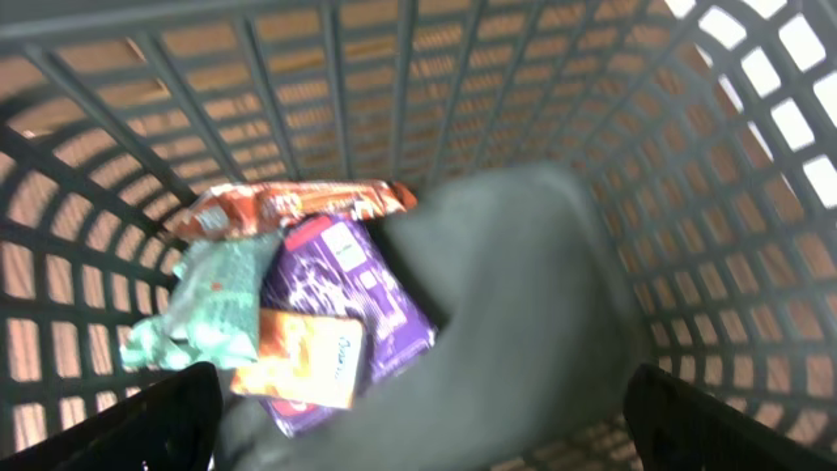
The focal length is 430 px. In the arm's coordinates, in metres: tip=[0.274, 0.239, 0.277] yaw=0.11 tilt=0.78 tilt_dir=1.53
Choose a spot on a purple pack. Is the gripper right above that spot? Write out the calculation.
Purple pack: at (330, 279)
Going straight down, the gripper lands at: (374, 376)
Offset right in the image ≈ -0.034 m
Offset up in the image ≈ 0.064 m
Image right, in the arm's axes = (cos(yaw), sin(yaw)) = (cos(0.11), sin(0.11)) = (0.994, 0.110)
Image up, in the arm's axes = (-sin(yaw), cos(yaw)) = (-0.110, 0.994)
Move = offset right · image right + offset up · image up = -0.034 · (0.994, 0.110) + 0.064 · (-0.110, 0.994) = (-0.041, 0.060) m
New position = tip + move = (0.274, 0.239) + (-0.041, 0.060) = (0.233, 0.299) m
Length of the move = √((-0.041)² + 0.060²) = 0.073 m
Lined up (within 0.02 m)? 0.073 ≥ 0.02, so no
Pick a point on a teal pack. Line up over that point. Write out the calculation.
Teal pack: at (204, 331)
Going straight down, the gripper lands at: (374, 376)
Offset right in the image ≈ -0.098 m
Offset up in the image ≈ 0.023 m
Image right, in the arm's axes = (cos(yaw), sin(yaw)) = (cos(0.11), sin(0.11)) = (0.994, 0.110)
Image up, in the arm's axes = (-sin(yaw), cos(yaw)) = (-0.110, 0.994)
Move = offset right · image right + offset up · image up = -0.098 · (0.994, 0.110) + 0.023 · (-0.110, 0.994) = (-0.100, 0.012) m
New position = tip + move = (0.274, 0.239) + (-0.100, 0.012) = (0.174, 0.251) m
Length of the move = √((-0.100)² + 0.012²) = 0.101 m
Lined up to begin with (within 0.02 m)? 0.101 ≥ 0.02, so no
